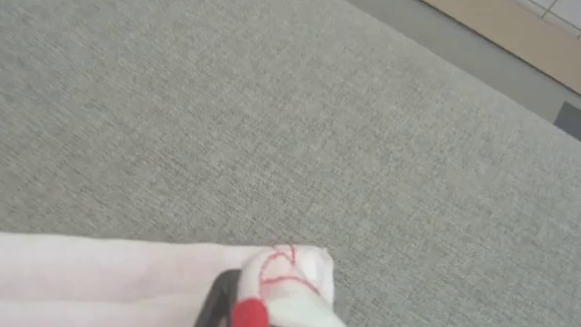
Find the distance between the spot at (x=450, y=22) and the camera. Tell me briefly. Around 76 cm.
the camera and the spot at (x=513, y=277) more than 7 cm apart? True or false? true
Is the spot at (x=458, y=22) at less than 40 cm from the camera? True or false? false
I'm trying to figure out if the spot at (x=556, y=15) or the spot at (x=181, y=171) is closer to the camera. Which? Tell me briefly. It's the spot at (x=181, y=171).
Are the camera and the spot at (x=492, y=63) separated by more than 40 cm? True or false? true
